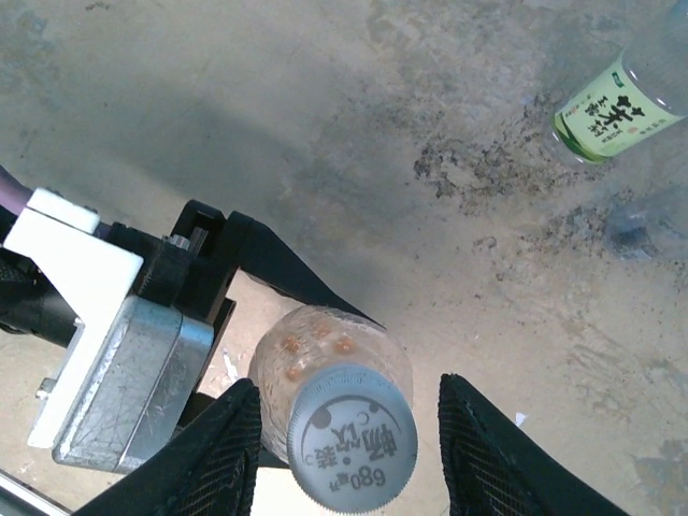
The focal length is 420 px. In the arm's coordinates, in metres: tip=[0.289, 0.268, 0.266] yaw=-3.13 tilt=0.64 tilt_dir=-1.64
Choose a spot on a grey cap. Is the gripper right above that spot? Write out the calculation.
Grey cap: pixel (353, 439)
Going straight down, the gripper lands at: (349, 395)
Offset right in the image ≈ 0.001 m
Offset up in the image ≈ -0.010 m
Image right, in the arm's axes = (cos(yaw), sin(yaw)) = (cos(-3.13), sin(-3.13)) = (-1.000, -0.012)
Image up, in the arm's axes = (-sin(yaw), cos(yaw)) = (0.012, -1.000)
Move = offset right · image right + offset up · image up = 0.001 · (-1.000, -0.012) + (-0.010) · (0.012, -1.000) = (-0.001, 0.010) m
New position = tip + move = (0.289, 0.268) + (-0.001, 0.010) = (0.288, 0.278) m
Length of the move = √((-0.001)² + 0.010²) = 0.010 m
Lined up (within 0.02 m)? 0.010 < 0.02, so yes
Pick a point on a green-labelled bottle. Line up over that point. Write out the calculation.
Green-labelled bottle: pixel (613, 106)
Going straight down, the gripper lands at: (349, 395)
Offset right in the image ≈ 0.193 m
Offset up in the image ≈ 0.163 m
Image right, in the arm's axes = (cos(yaw), sin(yaw)) = (cos(-3.13), sin(-3.13)) = (-1.000, -0.012)
Image up, in the arm's axes = (-sin(yaw), cos(yaw)) = (0.012, -1.000)
Move = offset right · image right + offset up · image up = 0.193 · (-1.000, -0.012) + 0.163 · (0.012, -1.000) = (-0.191, -0.165) m
New position = tip + move = (0.289, 0.268) + (-0.191, -0.165) = (0.098, 0.103) m
Length of the move = √((-0.191)² + (-0.165)²) = 0.252 m
Lined up before moving (within 0.02 m)? 0.252 ≥ 0.02, so no
